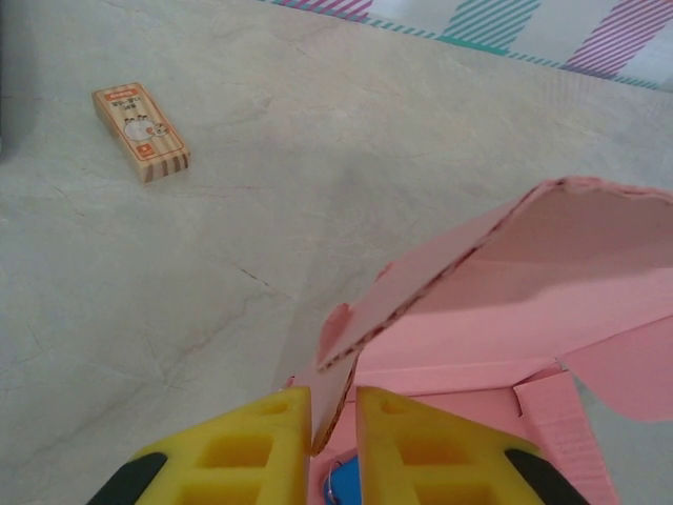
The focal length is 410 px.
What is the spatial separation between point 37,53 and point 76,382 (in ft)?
0.680

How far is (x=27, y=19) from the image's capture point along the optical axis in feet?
0.860

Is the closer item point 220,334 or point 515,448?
point 515,448

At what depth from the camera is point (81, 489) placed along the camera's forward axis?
162 mm

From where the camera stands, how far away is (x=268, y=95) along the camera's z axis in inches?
11.72

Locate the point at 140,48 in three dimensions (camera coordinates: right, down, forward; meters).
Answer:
(-0.130, -0.141, 0.281)

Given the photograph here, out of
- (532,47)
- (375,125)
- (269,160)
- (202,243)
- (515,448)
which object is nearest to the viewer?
(515,448)

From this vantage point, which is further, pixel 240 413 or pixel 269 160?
pixel 269 160

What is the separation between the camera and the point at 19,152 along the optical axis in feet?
0.719

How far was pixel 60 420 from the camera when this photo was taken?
17.0cm

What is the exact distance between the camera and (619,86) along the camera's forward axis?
489 mm

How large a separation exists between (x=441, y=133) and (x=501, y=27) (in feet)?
0.639

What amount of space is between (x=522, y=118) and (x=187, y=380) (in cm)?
37.0

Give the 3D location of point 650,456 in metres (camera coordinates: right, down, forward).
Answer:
(0.198, 0.125, 0.253)

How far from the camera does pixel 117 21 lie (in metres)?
0.286

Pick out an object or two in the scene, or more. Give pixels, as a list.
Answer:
- paper box (547, 263)

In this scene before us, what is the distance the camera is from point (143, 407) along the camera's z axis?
0.182 metres

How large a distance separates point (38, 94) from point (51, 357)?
158mm
